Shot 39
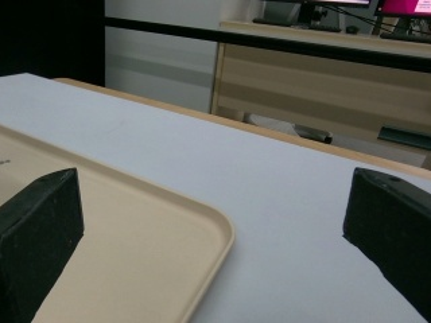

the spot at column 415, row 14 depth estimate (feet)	4.4
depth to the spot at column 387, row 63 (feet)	3.0
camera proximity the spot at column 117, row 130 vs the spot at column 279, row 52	spot at column 117, row 130
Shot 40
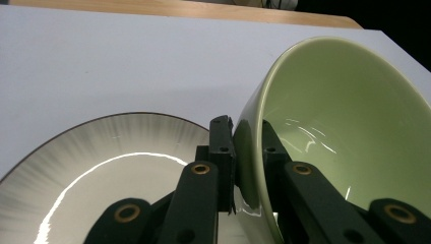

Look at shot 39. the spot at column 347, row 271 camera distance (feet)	0.7
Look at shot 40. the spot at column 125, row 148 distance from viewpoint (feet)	0.6
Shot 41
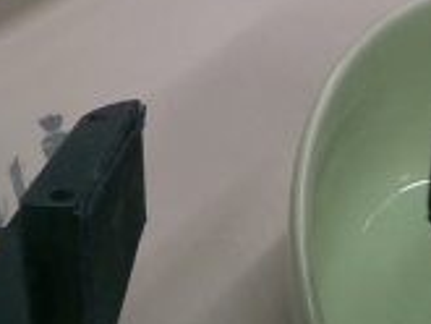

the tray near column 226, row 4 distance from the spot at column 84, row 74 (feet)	0.2
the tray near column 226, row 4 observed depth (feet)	0.6
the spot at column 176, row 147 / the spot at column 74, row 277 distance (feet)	0.3
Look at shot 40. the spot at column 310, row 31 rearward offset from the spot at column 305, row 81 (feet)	1.1
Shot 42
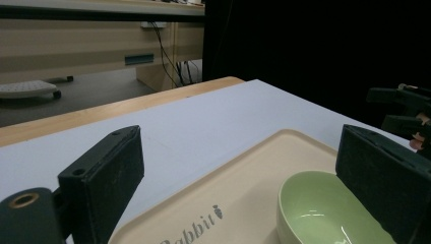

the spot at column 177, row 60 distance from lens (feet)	5.3
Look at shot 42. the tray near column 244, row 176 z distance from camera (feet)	1.1
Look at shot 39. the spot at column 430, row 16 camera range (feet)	4.4
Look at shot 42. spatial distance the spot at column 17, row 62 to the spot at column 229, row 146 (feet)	3.9
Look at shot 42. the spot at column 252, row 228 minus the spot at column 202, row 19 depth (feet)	-3.4
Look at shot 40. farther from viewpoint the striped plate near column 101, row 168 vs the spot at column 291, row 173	striped plate near column 101, row 168
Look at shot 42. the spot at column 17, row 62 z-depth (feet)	3.4
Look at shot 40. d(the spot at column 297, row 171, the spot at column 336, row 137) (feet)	0.3
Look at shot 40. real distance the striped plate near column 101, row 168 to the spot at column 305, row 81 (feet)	0.5
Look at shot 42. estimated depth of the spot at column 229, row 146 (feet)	1.3
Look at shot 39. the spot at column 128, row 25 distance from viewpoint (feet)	4.1
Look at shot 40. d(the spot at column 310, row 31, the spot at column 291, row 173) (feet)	1.6
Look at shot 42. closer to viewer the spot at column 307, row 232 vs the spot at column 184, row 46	spot at column 307, row 232
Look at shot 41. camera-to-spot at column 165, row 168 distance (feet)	0.5
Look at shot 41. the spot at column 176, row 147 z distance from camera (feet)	0.5
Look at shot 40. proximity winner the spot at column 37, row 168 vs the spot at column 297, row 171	spot at column 297, row 171
